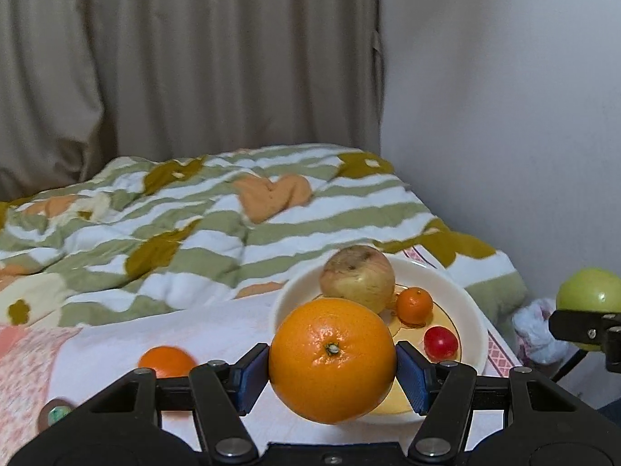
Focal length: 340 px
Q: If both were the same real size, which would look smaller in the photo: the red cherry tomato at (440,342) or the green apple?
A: The red cherry tomato.
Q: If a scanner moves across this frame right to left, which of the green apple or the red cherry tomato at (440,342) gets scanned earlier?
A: The green apple.
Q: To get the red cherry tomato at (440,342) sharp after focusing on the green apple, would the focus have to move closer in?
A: No.
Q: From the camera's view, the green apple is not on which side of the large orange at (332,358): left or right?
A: Left.
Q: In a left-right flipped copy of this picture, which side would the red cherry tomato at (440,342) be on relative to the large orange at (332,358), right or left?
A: Left.
